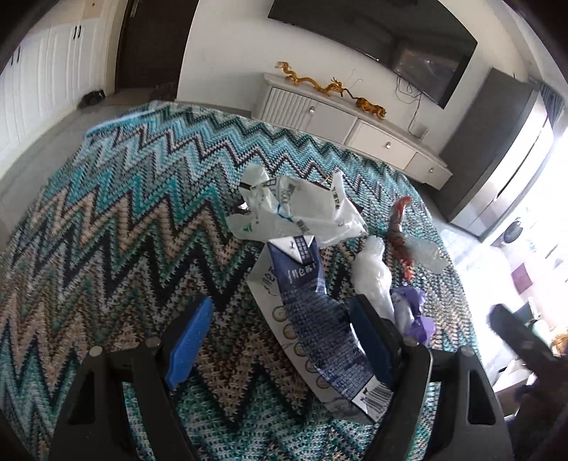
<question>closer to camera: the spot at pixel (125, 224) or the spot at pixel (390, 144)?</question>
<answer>spot at pixel (125, 224)</answer>
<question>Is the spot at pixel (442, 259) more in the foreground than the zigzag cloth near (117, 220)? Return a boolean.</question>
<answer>False</answer>
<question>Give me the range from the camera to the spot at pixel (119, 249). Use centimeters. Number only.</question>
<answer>13.9</answer>
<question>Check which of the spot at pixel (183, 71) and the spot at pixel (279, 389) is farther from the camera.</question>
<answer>spot at pixel (183, 71)</answer>
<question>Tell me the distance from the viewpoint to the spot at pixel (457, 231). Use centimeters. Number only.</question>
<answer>167.5</answer>
